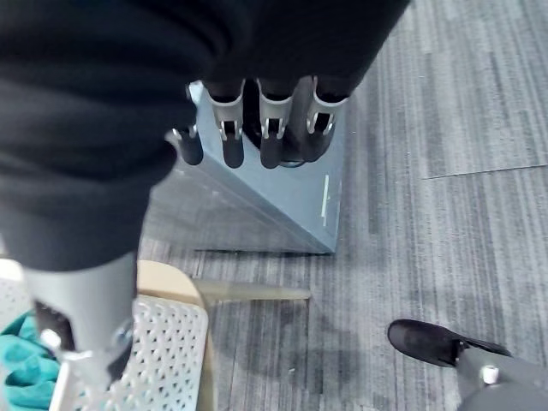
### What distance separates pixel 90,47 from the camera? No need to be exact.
Approximately 4 centimetres.

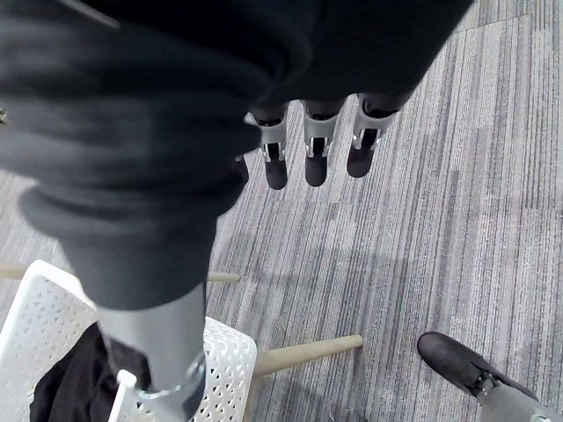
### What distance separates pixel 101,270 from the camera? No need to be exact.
Approximately 6 centimetres.

